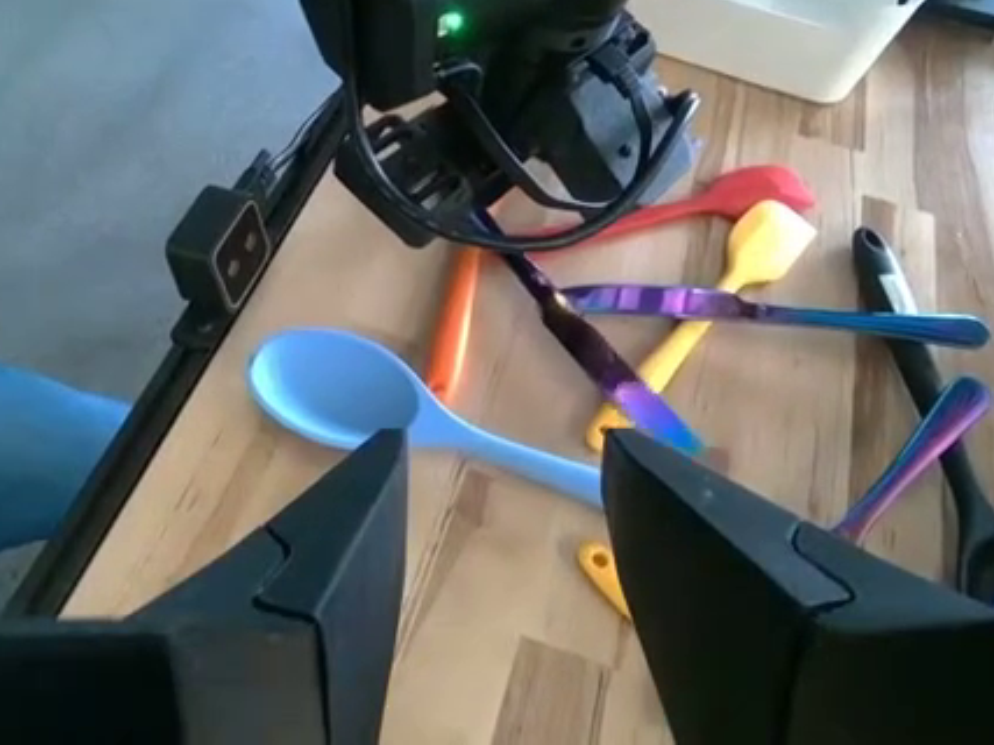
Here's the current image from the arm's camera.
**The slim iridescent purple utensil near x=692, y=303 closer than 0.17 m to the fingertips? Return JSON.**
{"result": false}

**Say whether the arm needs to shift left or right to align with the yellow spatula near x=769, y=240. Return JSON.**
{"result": "right"}

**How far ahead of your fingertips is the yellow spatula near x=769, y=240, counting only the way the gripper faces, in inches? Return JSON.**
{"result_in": 12.9}

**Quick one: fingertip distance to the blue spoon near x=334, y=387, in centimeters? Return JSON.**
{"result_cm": 25.7}

